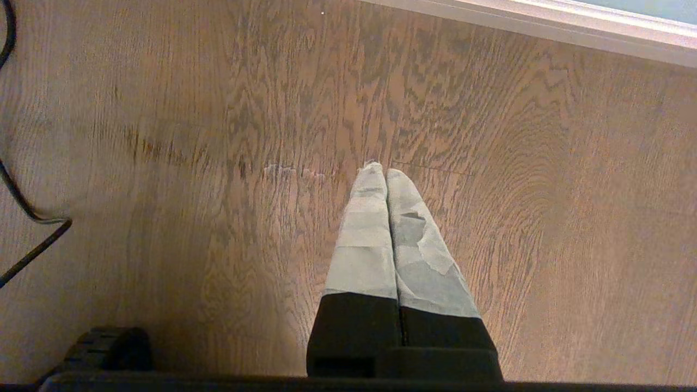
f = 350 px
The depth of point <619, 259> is 594 mm.
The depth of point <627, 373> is 628 mm.
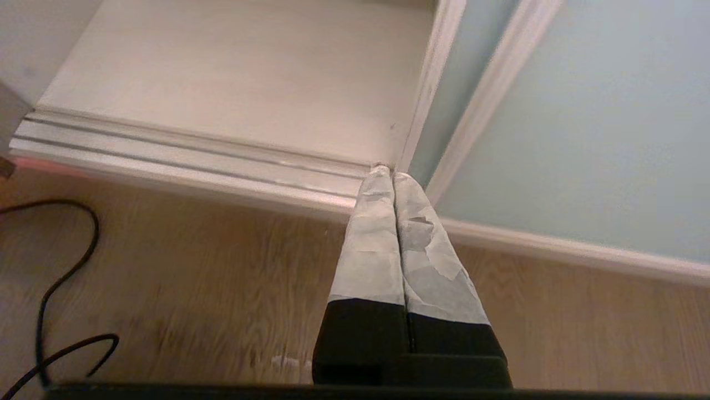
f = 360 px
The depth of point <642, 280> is 740 mm.
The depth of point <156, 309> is 664 mm.
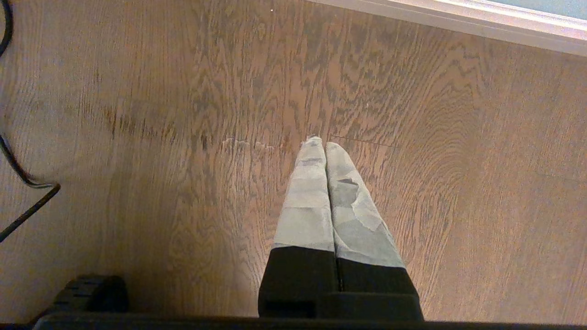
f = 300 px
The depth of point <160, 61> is 527 mm.
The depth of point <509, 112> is 556 mm.
